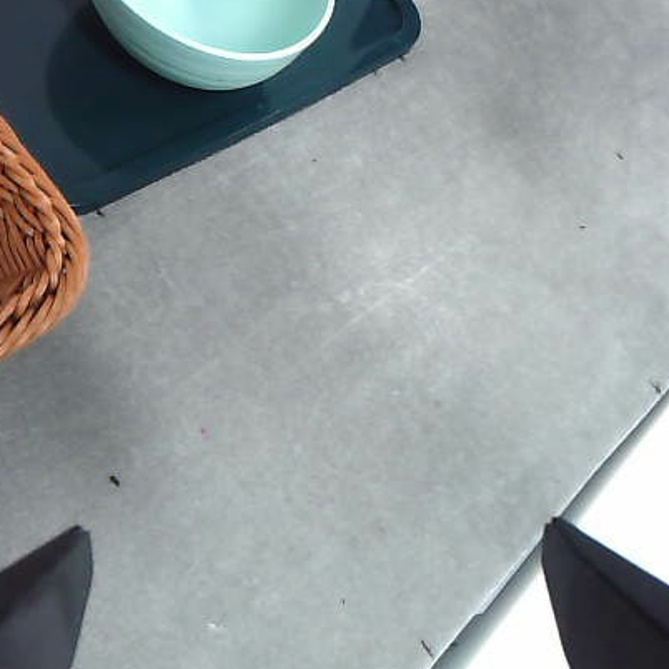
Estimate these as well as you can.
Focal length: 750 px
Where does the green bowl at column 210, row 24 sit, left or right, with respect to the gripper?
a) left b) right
a
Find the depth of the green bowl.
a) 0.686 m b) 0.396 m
b
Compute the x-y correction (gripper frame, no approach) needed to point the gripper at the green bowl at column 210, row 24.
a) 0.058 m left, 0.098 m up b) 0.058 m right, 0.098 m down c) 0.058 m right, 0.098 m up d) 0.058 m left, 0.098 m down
a
